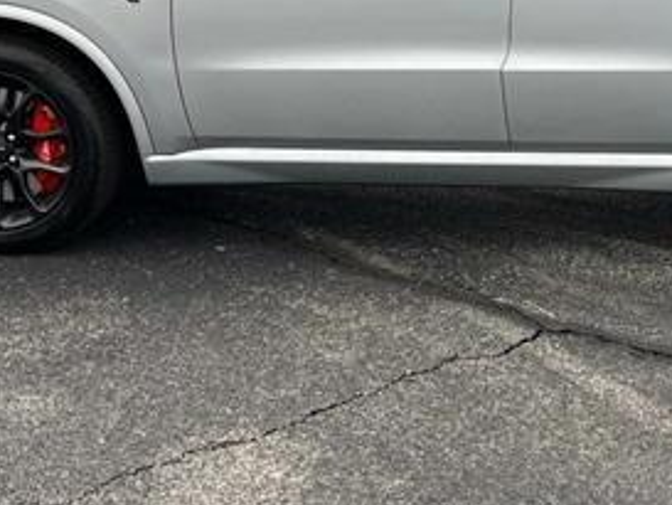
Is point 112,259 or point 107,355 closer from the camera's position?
point 107,355

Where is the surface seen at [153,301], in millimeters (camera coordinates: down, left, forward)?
(162, 614, 4236)

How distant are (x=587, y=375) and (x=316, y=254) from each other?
4.57 feet

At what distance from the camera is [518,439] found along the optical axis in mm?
3234

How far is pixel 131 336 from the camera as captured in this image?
397cm

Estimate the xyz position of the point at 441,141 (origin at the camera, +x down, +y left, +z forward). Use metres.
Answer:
(-0.40, -0.38, 4.24)

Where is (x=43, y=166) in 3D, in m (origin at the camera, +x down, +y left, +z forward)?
(-0.33, 1.07, 4.55)

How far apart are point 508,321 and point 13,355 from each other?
156 centimetres

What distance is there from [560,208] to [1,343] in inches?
93.9

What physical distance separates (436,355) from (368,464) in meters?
0.67

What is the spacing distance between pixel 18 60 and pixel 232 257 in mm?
1051

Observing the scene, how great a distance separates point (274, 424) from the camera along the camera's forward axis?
338cm

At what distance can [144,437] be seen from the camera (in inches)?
132

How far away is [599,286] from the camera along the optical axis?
13.9 feet

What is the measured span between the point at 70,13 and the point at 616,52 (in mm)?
1931

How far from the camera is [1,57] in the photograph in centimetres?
441

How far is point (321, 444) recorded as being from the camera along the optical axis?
3266mm

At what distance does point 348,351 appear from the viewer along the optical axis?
3.80 metres

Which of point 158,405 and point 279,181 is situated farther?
point 279,181

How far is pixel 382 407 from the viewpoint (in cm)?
344

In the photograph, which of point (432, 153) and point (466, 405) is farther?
point (432, 153)
